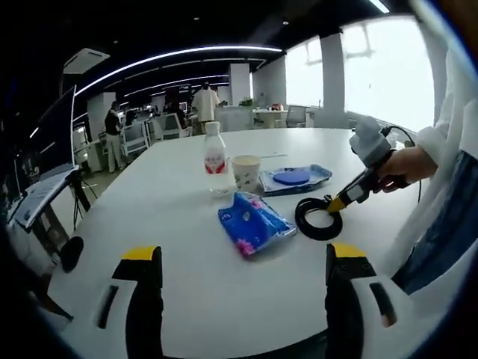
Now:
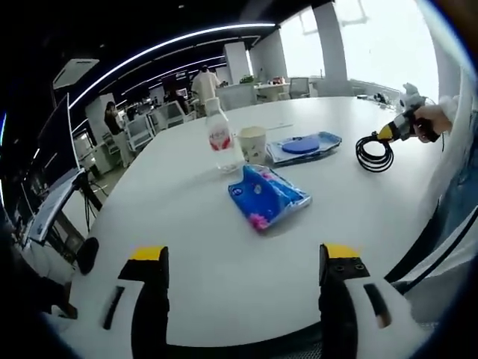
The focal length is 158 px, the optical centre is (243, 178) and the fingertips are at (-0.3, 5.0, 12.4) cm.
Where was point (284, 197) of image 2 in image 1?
[271, 226]
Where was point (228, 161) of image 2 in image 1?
[220, 185]
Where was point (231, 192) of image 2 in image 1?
[220, 216]
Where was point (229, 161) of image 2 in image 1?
[221, 186]
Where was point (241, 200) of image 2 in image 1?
[230, 224]
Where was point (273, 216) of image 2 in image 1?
[259, 244]
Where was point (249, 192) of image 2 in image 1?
[237, 218]
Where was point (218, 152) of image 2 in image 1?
[212, 176]
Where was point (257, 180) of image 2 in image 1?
[246, 207]
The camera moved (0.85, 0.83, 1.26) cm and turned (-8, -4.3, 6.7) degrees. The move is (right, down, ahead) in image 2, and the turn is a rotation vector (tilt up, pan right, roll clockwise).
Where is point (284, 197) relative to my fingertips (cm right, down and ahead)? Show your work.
Match in image 1: (271, 226)
Lens distortion: small
Corrected for the turn = (271, 226) rotated by (8, 4.3, -6.7) degrees = (286, 199)
Parallax in x = 286 - 284 = 2 px, too small to triangulate
Depth: about 23.3 cm
Right of the camera: about 6.2 cm
Down from the camera: about 2.9 cm
Offset = (right, down, depth) - fingertips = (6.2, 2.9, 23.3) - (-0.3, 5.0, 12.4) = (6.5, -2.1, 10.9) cm
Between the fingers? no
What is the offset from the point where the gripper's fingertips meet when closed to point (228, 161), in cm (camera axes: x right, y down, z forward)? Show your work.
Match in image 1: (220, 185)
Lens distortion: small
Corrected for the turn = (220, 185) rotated by (8, 4.3, -6.7) degrees = (232, 165)
Parallax in x = 232 - 228 = 4 px, too small to triangulate
Depth: about 36.6 cm
Right of the camera: about -3.7 cm
Down from the camera: about -3.7 cm
Offset = (right, down, depth) - fingertips = (-3.7, -3.7, 36.6) - (-0.3, 5.0, 12.4) = (-3.4, -8.7, 24.2) cm
Between the fingers? no
